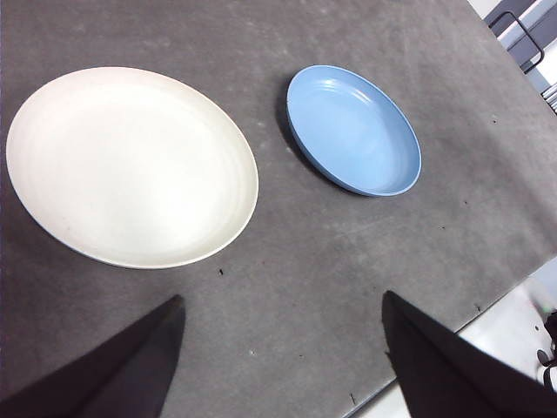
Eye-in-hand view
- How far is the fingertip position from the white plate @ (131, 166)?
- roughly 27.5 centimetres
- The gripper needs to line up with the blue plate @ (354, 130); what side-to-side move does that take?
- It's 9.2 centimetres right.
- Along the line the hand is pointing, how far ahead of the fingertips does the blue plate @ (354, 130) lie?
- Approx. 42.7 centimetres.
